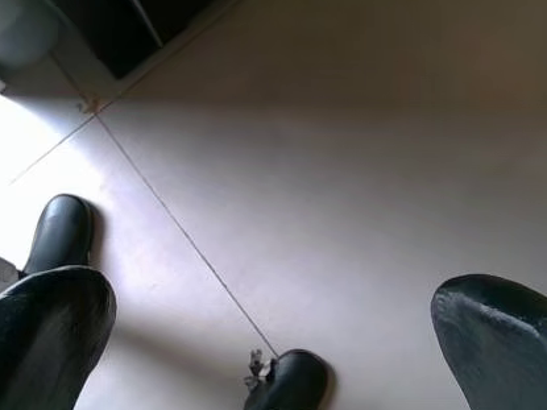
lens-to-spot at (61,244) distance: 58.9 cm
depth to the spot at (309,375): 56.7 cm
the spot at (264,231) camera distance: 62.0 cm
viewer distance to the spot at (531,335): 7.4 cm
